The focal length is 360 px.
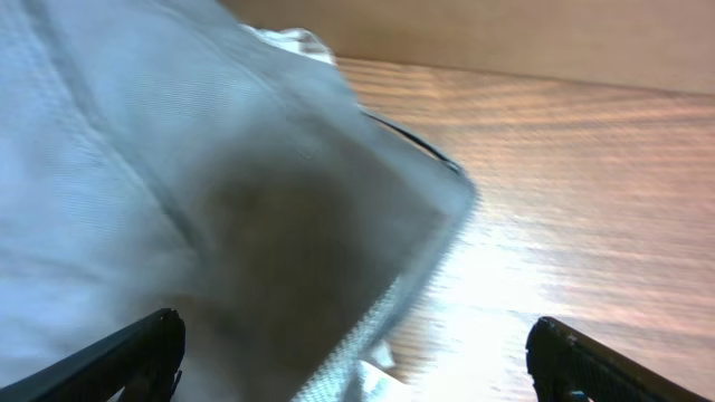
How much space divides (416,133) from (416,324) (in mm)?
131

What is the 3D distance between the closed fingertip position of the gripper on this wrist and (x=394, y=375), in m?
0.156

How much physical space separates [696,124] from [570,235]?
0.401 feet

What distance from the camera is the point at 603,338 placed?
229 mm

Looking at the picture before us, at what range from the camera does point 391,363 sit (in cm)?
23.1

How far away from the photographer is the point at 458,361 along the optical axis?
230 mm

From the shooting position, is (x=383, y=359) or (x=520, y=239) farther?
(x=520, y=239)

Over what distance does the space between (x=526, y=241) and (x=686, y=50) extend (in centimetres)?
14.2

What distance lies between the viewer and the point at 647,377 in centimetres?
6.3

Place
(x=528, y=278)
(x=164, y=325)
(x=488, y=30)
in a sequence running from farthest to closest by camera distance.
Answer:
(x=528, y=278)
(x=488, y=30)
(x=164, y=325)

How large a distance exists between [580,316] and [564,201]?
75 mm

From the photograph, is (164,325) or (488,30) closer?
(164,325)

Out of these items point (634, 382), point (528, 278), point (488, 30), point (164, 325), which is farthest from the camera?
point (528, 278)

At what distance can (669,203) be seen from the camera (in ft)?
0.795

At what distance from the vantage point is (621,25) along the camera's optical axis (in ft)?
0.632

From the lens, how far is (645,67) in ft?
0.753

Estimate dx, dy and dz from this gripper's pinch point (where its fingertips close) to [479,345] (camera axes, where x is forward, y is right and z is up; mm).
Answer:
(136, 78, -58)

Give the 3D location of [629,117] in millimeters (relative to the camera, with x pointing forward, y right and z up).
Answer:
(255, 192, 60)

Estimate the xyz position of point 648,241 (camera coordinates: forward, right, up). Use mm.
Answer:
(238, 192, -26)

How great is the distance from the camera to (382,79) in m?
0.268

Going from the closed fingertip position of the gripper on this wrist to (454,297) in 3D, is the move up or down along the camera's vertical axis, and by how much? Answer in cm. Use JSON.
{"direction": "down", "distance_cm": 2.9}

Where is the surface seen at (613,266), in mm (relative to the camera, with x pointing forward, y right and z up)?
(236, 168, -42)

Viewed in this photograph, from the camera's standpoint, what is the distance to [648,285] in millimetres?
233

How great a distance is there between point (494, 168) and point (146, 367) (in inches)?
9.09

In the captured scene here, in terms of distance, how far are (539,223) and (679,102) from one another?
13.7 centimetres

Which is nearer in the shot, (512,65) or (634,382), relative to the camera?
(634,382)

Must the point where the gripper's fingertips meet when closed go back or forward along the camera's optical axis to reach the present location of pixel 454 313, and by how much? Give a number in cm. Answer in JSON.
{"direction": "forward", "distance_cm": 14.0}
